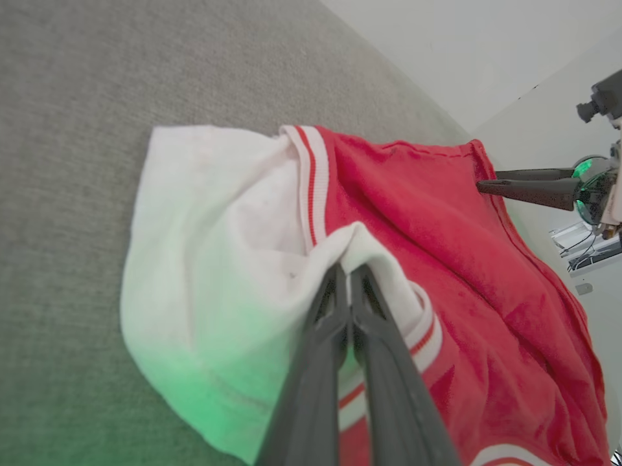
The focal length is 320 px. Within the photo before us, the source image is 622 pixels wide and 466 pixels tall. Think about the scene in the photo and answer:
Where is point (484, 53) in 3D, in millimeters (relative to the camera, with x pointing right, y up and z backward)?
(325, 341, -554)

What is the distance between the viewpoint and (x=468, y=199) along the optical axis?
0.266 metres

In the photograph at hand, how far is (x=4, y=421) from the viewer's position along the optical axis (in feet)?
0.246

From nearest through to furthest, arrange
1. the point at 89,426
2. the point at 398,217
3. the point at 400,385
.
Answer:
the point at 400,385
the point at 89,426
the point at 398,217

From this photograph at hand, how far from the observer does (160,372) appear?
0.293ft

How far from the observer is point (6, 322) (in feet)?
0.263

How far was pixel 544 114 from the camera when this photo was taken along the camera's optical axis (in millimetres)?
706

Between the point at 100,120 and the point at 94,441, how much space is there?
9.2 centimetres

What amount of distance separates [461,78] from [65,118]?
684mm

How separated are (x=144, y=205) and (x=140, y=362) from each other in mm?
45

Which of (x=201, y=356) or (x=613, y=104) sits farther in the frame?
(x=613, y=104)

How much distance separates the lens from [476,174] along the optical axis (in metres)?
0.308

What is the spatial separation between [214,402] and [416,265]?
4.79 inches

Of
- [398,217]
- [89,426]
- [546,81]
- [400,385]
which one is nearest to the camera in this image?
[400,385]

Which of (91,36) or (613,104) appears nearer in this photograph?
(91,36)

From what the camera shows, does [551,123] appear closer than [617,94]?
No

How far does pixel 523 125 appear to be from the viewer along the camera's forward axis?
2.405 feet

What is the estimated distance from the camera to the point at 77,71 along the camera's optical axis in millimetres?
110

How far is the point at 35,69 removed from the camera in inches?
4.05

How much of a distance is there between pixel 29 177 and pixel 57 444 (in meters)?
0.068

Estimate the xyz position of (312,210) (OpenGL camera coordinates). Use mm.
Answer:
(1, 10, -126)

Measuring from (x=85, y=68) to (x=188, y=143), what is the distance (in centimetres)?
4.1

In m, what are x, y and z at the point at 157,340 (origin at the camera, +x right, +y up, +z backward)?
(-0.040, -0.028, -0.089)
